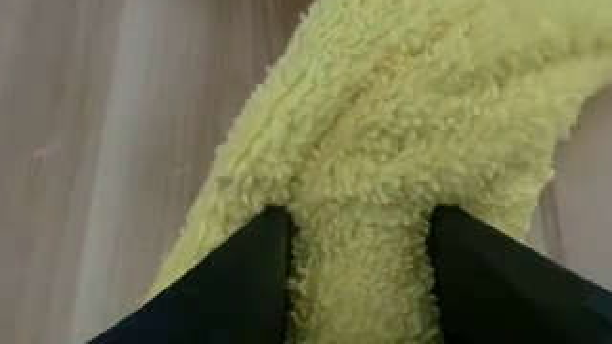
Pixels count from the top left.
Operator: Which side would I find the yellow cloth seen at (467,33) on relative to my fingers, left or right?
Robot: right
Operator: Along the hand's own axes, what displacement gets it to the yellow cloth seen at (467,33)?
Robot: 1.8 cm right, 3.5 cm up, 0.5 cm forward
